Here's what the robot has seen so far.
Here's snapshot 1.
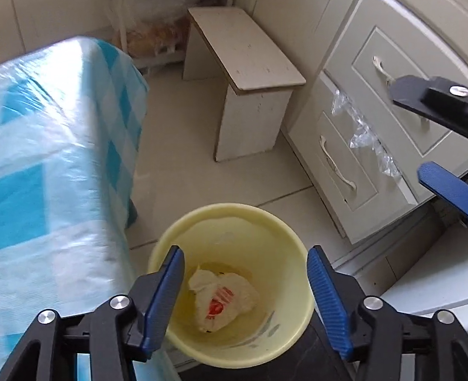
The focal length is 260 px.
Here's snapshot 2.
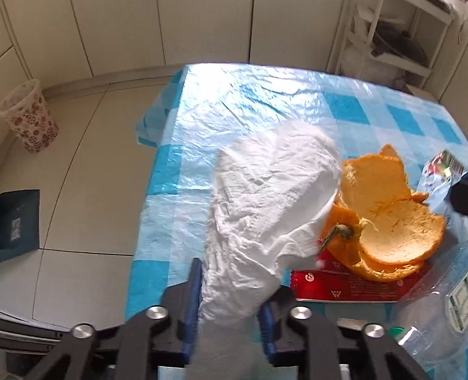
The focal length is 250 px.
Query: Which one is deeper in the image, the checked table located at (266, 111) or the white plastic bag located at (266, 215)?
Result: the checked table
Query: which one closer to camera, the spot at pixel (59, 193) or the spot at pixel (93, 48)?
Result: the spot at pixel (59, 193)
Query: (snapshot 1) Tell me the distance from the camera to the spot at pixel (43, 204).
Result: about 0.141 meters
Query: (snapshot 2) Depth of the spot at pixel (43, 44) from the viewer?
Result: about 0.727 meters
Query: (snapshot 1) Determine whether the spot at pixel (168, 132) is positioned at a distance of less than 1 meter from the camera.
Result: yes
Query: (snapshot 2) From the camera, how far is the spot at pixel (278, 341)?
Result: about 0.066 meters
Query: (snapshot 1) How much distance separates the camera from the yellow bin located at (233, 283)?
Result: about 0.469 meters
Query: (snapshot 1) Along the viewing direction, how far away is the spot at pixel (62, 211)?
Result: about 0.142 meters
